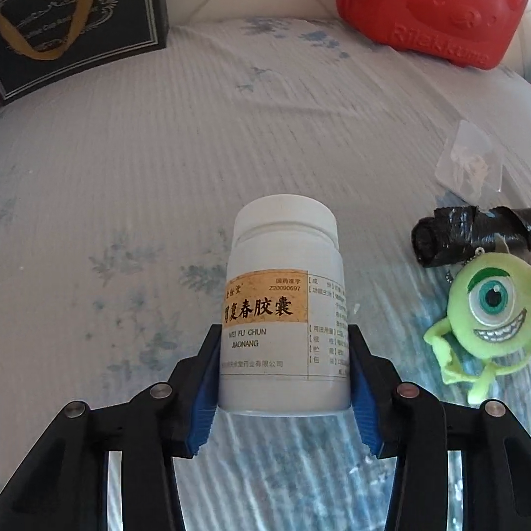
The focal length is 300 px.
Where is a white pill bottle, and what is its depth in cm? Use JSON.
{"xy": [284, 342], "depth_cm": 8.6}
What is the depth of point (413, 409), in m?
0.068
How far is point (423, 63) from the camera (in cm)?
36.4
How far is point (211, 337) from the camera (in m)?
0.102
